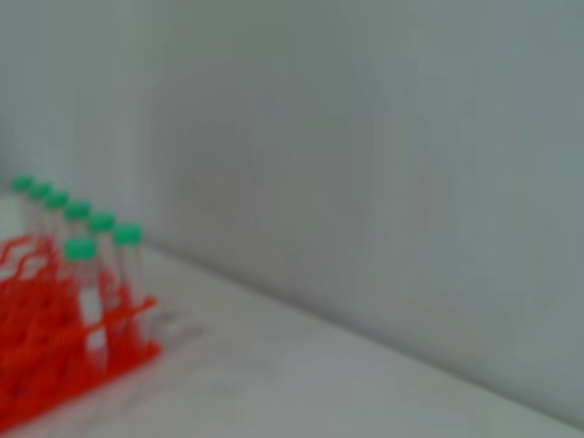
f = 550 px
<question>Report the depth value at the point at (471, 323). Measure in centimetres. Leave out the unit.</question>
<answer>45.0</answer>
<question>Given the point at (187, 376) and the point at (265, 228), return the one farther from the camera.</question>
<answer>point at (265, 228)</answer>
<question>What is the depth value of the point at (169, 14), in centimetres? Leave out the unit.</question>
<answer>54.0</answer>
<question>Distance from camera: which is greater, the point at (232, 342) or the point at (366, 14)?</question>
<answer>point at (232, 342)</answer>
